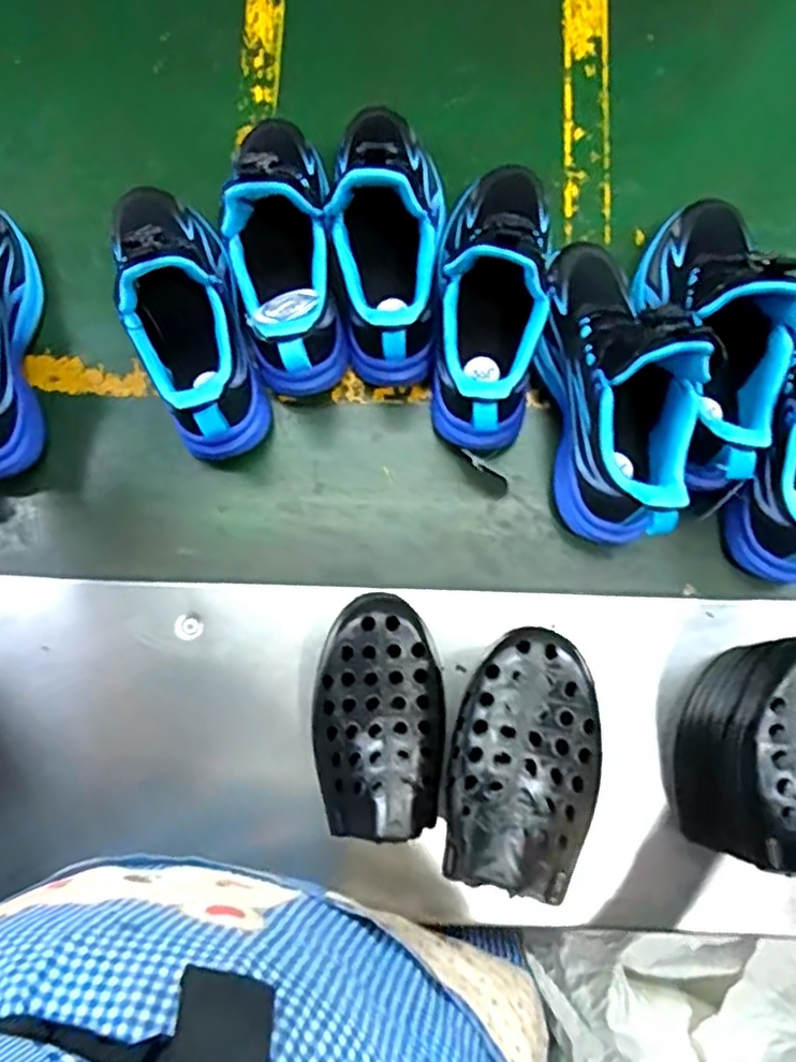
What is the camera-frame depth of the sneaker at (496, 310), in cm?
56.3
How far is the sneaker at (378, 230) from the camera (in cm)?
57.2
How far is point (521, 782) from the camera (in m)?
0.377
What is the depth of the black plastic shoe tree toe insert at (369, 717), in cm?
45.6
